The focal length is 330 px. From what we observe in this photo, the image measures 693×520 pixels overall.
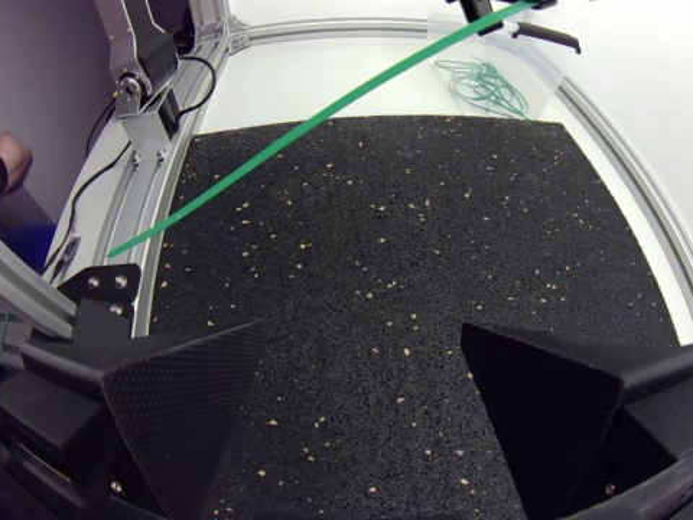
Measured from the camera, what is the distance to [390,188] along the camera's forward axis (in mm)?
351

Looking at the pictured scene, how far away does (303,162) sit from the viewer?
1.227ft

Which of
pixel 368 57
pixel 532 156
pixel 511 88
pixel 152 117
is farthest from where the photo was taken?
pixel 368 57

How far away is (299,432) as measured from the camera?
0.754ft

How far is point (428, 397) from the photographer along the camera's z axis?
0.242 meters

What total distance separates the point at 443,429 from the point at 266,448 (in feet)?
0.459

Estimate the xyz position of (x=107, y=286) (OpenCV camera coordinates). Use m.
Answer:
(-0.230, 0.029, 0.255)

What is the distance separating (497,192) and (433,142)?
0.350 ft

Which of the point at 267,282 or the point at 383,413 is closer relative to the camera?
the point at 383,413

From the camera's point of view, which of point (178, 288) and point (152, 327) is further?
point (178, 288)

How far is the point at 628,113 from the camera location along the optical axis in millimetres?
379

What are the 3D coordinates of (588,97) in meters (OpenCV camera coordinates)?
(0.480, -0.321, 0.463)

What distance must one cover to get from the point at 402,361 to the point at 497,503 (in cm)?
15.2

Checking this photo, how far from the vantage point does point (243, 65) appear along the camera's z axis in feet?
1.776

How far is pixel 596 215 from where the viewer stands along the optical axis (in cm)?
33.6

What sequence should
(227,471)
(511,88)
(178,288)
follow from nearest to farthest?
(227,471)
(178,288)
(511,88)

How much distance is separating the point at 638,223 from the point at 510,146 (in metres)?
0.242

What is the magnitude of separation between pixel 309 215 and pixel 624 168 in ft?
1.701

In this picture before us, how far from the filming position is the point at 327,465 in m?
0.216

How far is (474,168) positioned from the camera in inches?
14.56

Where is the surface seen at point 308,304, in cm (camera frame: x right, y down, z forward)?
(-3.4, 3.9, 28.5)

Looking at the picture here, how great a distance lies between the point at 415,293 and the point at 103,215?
1.353ft

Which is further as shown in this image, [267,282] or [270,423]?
[267,282]
